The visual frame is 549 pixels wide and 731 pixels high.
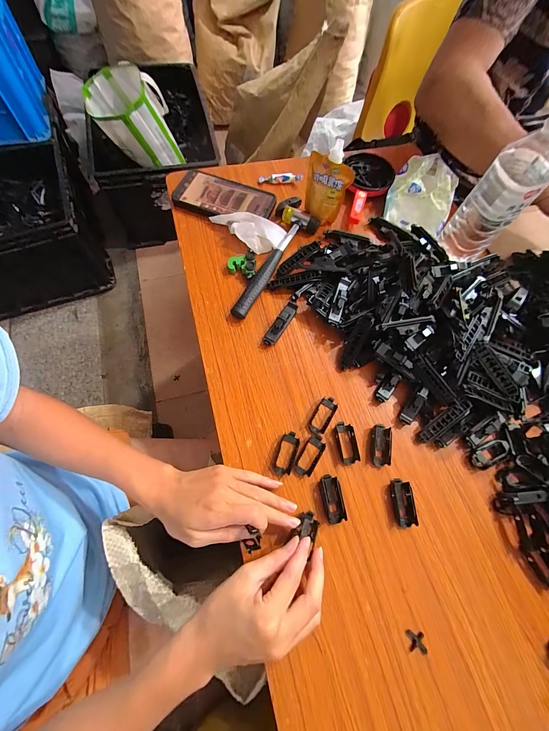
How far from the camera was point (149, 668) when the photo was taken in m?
0.236

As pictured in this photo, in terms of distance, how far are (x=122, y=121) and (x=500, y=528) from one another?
1227 millimetres

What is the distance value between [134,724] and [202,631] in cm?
8.3

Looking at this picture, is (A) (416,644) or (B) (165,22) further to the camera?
(B) (165,22)

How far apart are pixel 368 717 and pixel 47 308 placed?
1.420 metres

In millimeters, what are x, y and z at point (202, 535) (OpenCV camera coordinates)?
(-70, 164, 277)

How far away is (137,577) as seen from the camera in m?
0.310

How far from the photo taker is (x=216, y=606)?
0.246 meters

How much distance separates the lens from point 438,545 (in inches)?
12.73

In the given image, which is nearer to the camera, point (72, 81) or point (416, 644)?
point (416, 644)

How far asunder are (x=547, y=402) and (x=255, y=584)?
1.423 ft

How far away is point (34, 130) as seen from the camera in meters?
1.033

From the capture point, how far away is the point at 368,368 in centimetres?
39.6

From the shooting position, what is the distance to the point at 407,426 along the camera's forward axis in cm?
37.2

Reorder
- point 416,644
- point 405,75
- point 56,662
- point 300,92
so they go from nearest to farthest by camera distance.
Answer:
point 416,644 < point 56,662 < point 405,75 < point 300,92

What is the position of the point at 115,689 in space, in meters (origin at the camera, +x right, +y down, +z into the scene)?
(-0.136, 0.277, 0.245)

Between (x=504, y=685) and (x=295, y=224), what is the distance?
0.604 metres

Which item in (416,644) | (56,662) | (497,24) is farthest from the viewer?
(497,24)

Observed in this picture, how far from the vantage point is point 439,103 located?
427 millimetres

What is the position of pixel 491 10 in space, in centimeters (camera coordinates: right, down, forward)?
(28.1, -46.0, 37.2)

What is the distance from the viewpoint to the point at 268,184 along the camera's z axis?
51.8cm

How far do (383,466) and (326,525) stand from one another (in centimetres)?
9.7

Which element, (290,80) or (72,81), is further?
(72,81)
